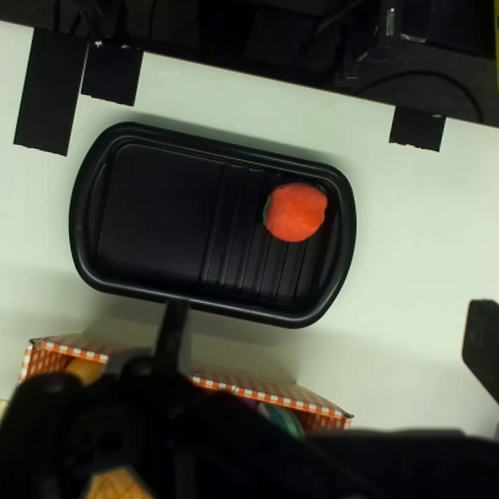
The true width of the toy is 5 cm.
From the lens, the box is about 40 cm away.
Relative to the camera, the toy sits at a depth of 43 cm.
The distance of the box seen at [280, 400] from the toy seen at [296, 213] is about 15 cm.
